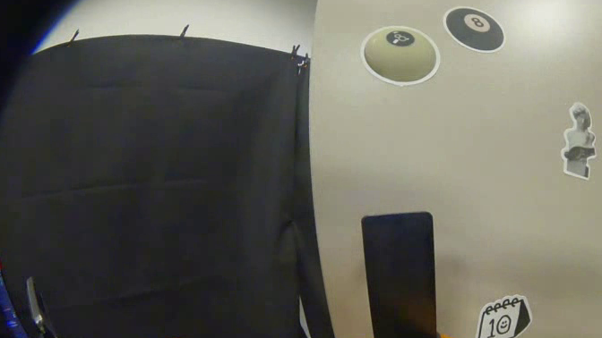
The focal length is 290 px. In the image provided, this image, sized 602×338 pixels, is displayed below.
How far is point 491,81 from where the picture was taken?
147mm

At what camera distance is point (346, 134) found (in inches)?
5.98

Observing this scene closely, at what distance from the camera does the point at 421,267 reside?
0.315 feet

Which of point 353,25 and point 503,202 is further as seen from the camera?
point 353,25

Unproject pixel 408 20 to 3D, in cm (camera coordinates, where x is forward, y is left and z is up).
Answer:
(16.1, -5.8, 11.9)

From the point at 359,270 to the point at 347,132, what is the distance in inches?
3.27

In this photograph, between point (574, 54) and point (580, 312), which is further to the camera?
point (574, 54)

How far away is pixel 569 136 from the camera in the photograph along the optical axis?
0.132m

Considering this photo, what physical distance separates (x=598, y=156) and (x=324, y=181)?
0.662ft

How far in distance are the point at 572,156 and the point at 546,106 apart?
46 mm

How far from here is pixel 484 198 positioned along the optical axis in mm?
134

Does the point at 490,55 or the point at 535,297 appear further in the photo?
the point at 490,55

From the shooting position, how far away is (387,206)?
14.0cm

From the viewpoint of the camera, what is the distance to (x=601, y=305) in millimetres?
99

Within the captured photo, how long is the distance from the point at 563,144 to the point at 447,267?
0.131 m

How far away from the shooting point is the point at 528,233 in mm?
127

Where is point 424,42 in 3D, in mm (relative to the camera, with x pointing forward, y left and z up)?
(155, -68, 97)

